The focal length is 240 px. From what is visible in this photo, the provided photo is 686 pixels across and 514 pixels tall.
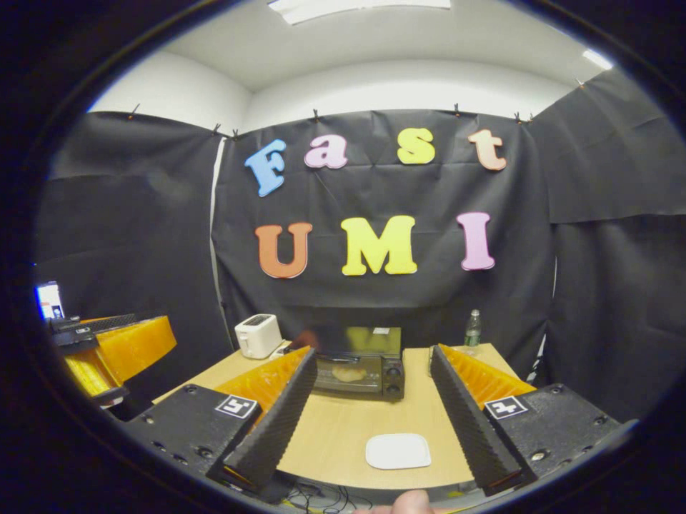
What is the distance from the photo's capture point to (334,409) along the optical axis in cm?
52.3

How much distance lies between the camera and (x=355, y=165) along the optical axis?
3.586 feet

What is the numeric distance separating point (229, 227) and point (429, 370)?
114.9 cm

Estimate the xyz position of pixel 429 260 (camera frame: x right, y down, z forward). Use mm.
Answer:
(400, 16, 1012)

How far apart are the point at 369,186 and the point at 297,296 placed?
0.71m

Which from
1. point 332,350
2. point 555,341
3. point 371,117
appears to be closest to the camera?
point 332,350

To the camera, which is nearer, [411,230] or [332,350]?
[332,350]

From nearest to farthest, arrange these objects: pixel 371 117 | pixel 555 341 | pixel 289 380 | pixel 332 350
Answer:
pixel 289 380 < pixel 332 350 < pixel 555 341 < pixel 371 117

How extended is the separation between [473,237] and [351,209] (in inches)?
24.12

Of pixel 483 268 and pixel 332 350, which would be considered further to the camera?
pixel 483 268

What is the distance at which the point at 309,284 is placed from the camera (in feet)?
3.62

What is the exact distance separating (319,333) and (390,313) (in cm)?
43.8

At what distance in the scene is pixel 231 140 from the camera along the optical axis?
1064mm

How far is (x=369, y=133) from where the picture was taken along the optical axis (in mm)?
1078

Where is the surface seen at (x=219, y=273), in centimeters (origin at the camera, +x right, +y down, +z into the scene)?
(-64.0, 9.2, 104.6)

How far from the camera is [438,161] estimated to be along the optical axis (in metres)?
1.01

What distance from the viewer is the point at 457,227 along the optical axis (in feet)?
3.21

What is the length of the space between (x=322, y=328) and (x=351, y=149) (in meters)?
1.00

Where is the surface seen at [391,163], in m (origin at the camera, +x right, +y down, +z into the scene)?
(0.237, -0.545, 1.064)

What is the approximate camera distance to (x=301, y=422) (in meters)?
0.46

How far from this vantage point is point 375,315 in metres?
1.05

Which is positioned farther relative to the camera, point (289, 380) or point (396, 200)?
point (396, 200)

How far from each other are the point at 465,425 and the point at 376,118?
1413mm
